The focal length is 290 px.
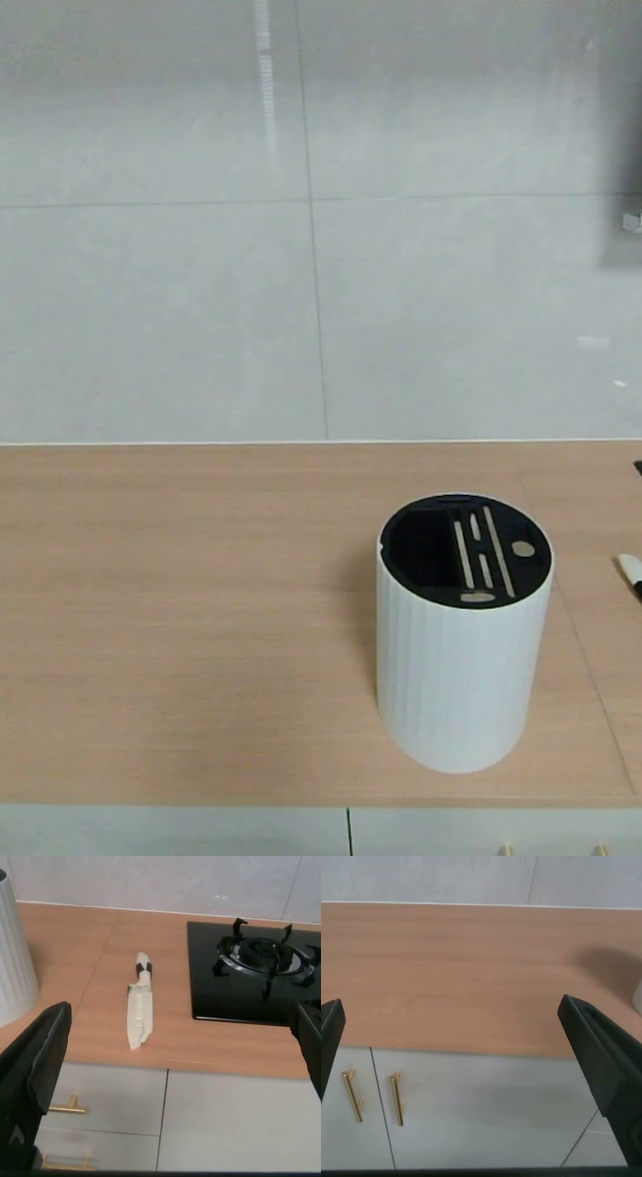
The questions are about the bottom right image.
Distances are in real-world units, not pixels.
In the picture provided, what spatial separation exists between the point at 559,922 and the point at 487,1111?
57.0 cm

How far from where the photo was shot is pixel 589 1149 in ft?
2.296

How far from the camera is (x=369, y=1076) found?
19.00 inches

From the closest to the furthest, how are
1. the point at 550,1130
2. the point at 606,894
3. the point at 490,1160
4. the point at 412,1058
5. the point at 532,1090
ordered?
the point at 412,1058
the point at 532,1090
the point at 550,1130
the point at 490,1160
the point at 606,894

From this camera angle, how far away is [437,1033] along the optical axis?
0.430 meters

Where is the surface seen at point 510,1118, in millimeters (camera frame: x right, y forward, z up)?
(56, 592, -204)

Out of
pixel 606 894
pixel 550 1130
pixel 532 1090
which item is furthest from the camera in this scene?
pixel 606 894

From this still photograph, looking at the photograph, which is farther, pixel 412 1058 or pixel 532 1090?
pixel 532 1090

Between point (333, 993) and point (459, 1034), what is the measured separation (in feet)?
0.787

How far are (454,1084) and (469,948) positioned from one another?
1.052 ft

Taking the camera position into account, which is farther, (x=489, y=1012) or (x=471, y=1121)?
(x=471, y=1121)

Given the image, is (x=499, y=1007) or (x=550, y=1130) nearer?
(x=499, y=1007)

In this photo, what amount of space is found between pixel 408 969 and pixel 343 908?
1.402 feet

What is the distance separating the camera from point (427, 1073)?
480 mm

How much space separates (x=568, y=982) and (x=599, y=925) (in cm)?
36.2

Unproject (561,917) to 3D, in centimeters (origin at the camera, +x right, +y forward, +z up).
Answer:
(22.5, 88.6, 28.3)

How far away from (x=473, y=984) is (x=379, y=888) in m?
0.538

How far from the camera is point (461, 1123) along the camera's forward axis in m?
0.601

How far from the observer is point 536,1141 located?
25.99 inches

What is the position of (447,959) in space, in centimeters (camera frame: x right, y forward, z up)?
(-7.4, 61.6, 12.2)

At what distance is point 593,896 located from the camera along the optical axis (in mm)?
937

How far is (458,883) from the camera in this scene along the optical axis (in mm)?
867

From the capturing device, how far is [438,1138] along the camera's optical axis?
25.72 inches
